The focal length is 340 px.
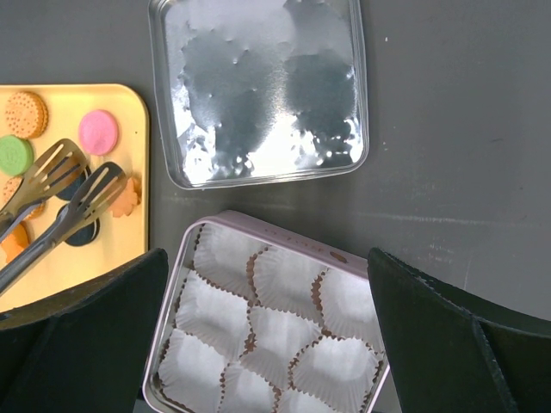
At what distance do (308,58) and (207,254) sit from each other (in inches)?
7.67

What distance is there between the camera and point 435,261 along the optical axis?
0.921 ft

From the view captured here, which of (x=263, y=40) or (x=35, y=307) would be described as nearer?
(x=35, y=307)

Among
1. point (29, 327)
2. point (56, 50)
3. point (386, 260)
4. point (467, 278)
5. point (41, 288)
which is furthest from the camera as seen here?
point (41, 288)

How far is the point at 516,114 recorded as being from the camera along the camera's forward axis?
256 mm

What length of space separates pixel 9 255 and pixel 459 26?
0.490 m

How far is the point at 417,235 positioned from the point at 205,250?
0.612 ft

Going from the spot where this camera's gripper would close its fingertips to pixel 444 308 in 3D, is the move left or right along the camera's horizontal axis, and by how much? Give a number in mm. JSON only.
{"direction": "right", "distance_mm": 46}

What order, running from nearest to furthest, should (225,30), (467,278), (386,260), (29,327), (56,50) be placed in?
(29,327) → (386,260) → (467,278) → (225,30) → (56,50)

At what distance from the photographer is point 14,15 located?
0.353 metres

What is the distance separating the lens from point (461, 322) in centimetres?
7.7

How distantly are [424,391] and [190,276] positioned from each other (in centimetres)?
24.3

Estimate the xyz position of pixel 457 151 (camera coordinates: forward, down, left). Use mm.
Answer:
(268, -46, -146)

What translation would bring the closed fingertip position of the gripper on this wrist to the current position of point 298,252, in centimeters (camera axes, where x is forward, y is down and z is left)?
(10.0, 1.2, -2.1)

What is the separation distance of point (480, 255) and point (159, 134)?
306 mm

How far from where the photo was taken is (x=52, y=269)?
1.221 ft

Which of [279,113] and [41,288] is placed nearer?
[279,113]

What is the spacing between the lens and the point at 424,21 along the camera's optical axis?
0.867ft

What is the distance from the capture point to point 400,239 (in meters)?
0.285

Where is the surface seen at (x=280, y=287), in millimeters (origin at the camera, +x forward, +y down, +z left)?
(295, 69, -4)

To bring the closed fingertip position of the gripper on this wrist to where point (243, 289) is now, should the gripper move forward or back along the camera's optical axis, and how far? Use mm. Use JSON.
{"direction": "forward", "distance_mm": 142}

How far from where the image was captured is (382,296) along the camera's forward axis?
13.0 centimetres

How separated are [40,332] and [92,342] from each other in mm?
22

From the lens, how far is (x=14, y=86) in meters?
0.350

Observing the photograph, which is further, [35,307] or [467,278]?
[467,278]

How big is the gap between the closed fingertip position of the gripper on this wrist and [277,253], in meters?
0.144

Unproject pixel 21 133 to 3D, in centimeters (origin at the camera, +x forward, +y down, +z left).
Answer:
(35.1, -8.0, 26.8)
